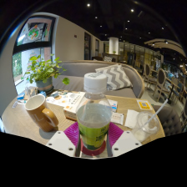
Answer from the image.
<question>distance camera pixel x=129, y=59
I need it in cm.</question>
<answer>I'd say 488.2 centimeters.</answer>
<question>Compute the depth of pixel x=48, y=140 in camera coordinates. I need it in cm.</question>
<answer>Approximately 18.1 centimeters.</answer>
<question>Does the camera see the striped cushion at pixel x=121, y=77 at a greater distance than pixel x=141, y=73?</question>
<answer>no</answer>
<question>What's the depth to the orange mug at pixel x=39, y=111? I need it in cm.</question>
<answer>The orange mug at pixel x=39, y=111 sits about 16.7 centimeters away.</answer>
